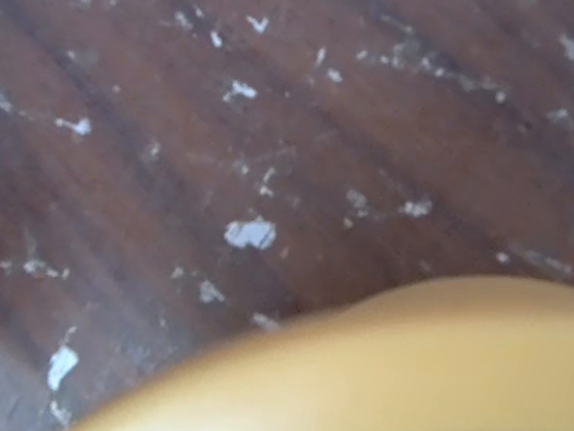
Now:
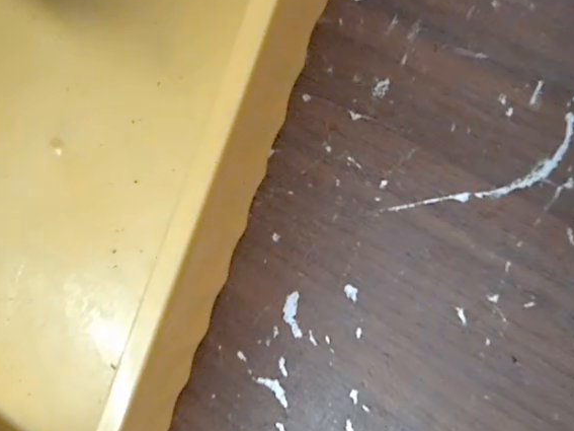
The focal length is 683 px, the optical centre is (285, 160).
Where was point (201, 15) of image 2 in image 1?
out of view
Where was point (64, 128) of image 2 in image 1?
out of view
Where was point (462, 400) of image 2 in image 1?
out of view
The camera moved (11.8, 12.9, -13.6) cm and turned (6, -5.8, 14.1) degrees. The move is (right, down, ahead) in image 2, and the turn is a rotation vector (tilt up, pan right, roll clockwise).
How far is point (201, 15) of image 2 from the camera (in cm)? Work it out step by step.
Same point in image 1: out of view, so can't triangulate
Depth by eye ≈ 20.7 cm
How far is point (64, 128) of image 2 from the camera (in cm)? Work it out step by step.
Same point in image 1: out of view, so can't triangulate
Depth by eye ≈ 22.4 cm
